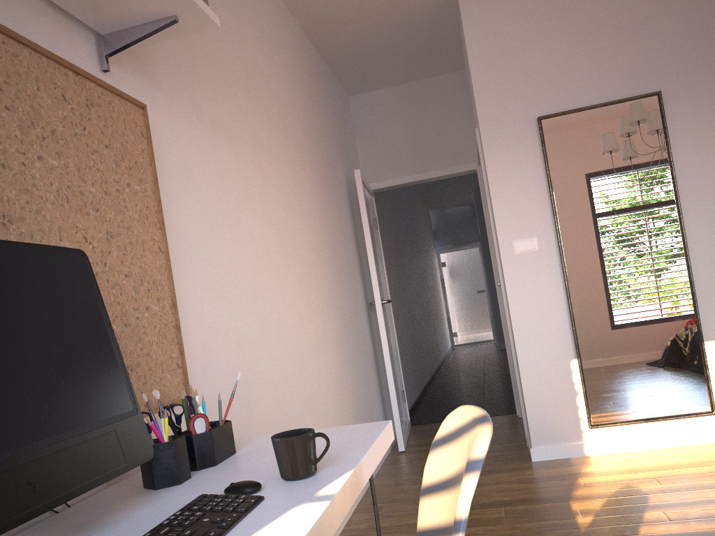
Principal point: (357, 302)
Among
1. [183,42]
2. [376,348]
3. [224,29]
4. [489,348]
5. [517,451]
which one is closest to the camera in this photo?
[183,42]

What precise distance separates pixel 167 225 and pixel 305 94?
225 centimetres

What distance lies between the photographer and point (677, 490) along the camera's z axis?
9.31ft

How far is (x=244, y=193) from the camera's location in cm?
251

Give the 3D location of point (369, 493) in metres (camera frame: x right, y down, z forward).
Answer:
(0.07, 1.11, 3.56)

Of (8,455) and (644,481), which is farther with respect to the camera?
(644,481)

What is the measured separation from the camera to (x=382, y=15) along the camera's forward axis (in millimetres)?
3992

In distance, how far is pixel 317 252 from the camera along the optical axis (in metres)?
3.48

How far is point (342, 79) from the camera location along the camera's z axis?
497cm

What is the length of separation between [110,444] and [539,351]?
3.04 meters

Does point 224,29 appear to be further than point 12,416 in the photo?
Yes

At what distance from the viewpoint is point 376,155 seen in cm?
533

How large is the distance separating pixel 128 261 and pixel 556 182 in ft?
9.21

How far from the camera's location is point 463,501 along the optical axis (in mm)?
705

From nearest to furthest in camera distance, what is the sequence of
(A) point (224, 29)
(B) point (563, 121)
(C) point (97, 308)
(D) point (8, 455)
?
(D) point (8, 455) → (C) point (97, 308) → (A) point (224, 29) → (B) point (563, 121)

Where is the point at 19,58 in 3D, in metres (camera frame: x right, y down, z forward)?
(-0.68, -0.49, 1.25)

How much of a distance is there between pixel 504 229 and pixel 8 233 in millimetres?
3008

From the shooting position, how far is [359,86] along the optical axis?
516 centimetres

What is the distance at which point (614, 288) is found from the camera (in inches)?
141

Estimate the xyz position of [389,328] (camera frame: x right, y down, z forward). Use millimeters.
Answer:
(252, 209, 4903)

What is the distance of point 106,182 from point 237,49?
147 cm

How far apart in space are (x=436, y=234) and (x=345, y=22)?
9.26 m

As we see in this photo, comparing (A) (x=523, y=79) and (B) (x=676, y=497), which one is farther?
(A) (x=523, y=79)
